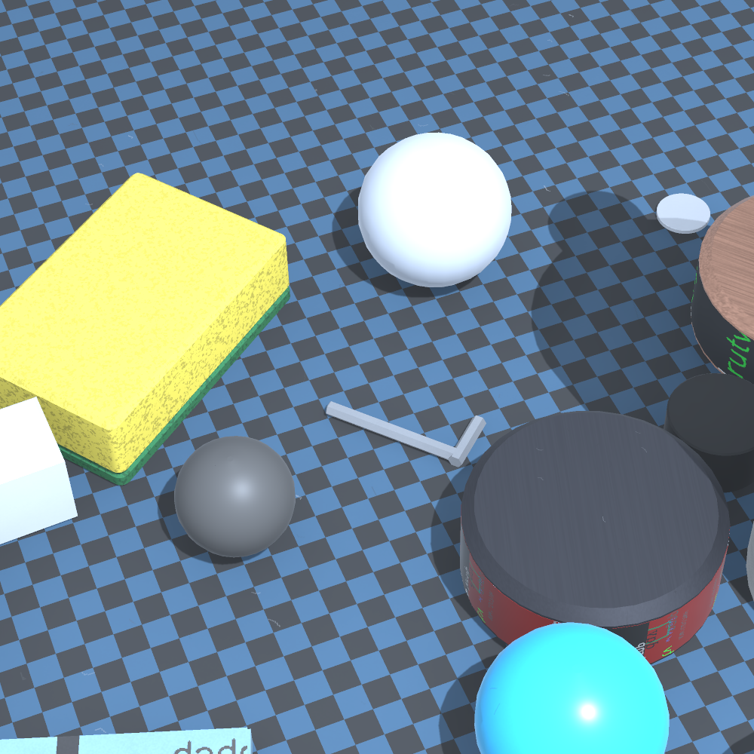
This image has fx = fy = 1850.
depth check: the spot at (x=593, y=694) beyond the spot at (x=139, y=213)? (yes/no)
no
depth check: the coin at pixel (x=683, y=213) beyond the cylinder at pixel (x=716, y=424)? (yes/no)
yes
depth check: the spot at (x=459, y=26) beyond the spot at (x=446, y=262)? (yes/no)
yes
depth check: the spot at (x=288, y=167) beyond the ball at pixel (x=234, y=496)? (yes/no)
yes
